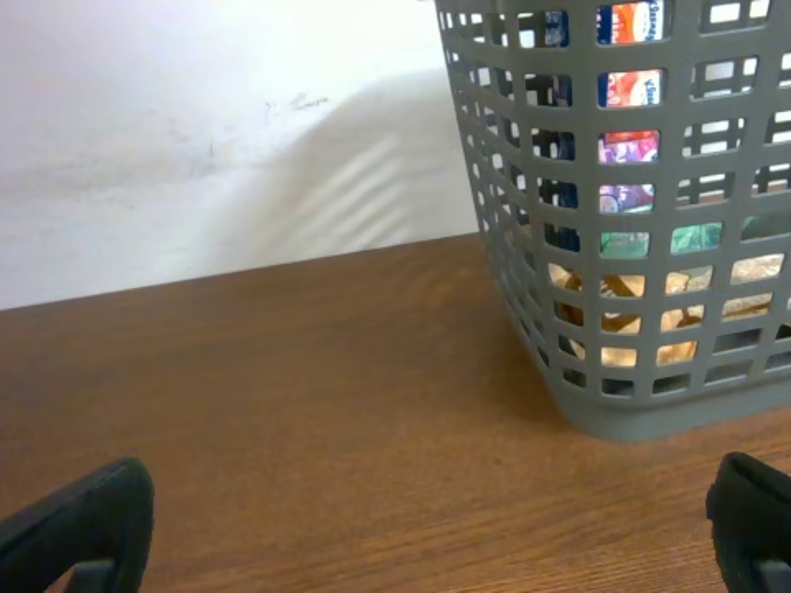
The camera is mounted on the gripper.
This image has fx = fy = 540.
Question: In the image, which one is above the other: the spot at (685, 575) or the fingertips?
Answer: The fingertips.

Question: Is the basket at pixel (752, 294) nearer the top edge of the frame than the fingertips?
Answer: Yes.

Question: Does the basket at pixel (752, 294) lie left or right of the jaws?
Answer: Right.

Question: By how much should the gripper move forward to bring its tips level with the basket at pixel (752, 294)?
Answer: 7 in.

